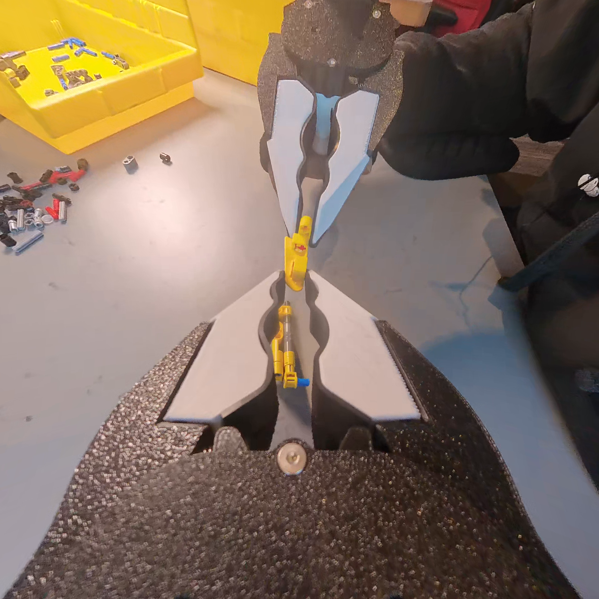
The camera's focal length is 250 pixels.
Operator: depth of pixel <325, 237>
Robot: 9.6 inches
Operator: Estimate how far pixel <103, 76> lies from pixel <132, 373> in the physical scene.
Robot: 17.4 inches
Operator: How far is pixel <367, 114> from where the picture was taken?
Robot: 6.2 inches
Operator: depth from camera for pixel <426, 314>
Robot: 8.3 inches
